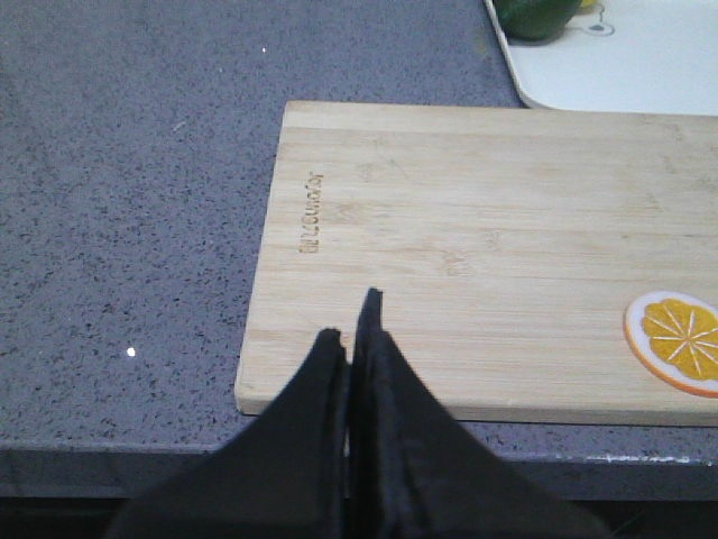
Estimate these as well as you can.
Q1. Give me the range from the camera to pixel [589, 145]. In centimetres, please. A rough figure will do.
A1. 38 centimetres

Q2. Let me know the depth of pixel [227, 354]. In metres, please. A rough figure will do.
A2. 0.27 metres

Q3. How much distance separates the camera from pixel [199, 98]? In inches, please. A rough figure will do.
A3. 17 inches

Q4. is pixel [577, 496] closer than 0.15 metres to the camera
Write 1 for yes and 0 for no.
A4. 0

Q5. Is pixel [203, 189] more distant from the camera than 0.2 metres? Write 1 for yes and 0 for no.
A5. 1

